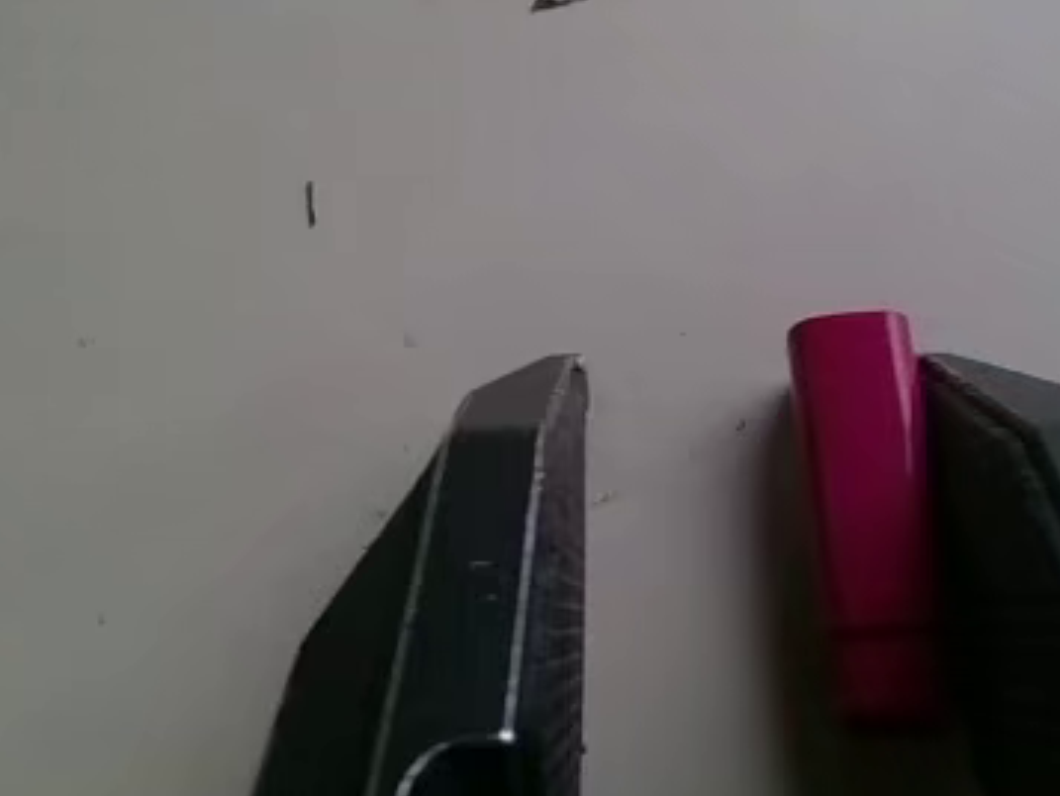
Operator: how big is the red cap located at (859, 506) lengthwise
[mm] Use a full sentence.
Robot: At its longest, the red cap located at (859, 506) measures roughly 31mm.
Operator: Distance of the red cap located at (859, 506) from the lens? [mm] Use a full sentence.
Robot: The red cap located at (859, 506) sits 86mm from the camera.
